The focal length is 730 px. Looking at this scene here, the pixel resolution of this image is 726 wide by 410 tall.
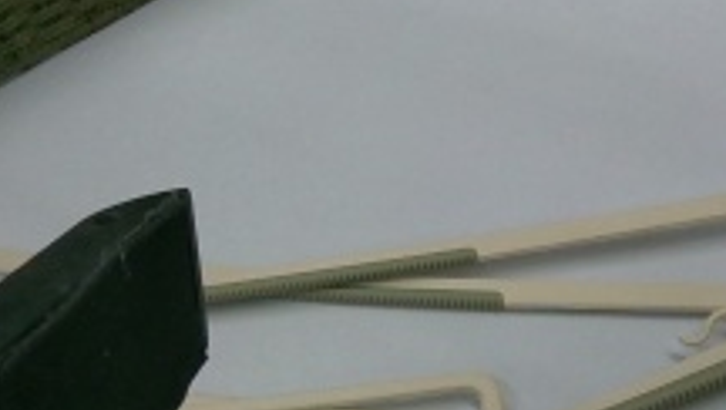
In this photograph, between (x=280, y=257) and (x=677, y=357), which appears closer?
(x=677, y=357)

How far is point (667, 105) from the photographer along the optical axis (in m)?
0.317

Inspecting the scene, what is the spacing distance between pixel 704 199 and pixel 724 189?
0.46 inches

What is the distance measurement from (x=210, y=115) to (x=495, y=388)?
22.4 centimetres

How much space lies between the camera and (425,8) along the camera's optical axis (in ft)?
1.407

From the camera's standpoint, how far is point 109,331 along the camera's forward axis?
76 mm

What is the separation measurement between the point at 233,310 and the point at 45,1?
0.270 metres

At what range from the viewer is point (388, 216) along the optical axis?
308mm

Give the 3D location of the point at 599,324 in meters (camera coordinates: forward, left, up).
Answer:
(0.244, -0.082, -0.041)

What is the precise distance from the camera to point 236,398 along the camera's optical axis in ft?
0.857

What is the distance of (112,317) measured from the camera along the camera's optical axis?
0.076 meters

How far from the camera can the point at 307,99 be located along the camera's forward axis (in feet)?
1.262

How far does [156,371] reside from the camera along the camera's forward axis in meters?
0.085

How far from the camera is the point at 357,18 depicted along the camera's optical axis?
1.431 feet

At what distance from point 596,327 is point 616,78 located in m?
0.147

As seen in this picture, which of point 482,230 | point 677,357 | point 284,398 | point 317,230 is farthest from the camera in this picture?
point 317,230

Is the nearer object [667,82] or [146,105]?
[667,82]

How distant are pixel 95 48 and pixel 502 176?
28.7cm

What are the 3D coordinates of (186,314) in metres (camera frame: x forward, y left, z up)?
(0.091, 0.020, -0.013)

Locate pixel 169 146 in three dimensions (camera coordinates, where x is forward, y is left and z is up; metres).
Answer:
(0.381, 0.094, 0.030)

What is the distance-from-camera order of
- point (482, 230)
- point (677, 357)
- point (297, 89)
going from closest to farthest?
point (677, 357), point (482, 230), point (297, 89)

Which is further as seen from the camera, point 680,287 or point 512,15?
point 512,15

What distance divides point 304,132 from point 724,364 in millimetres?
221
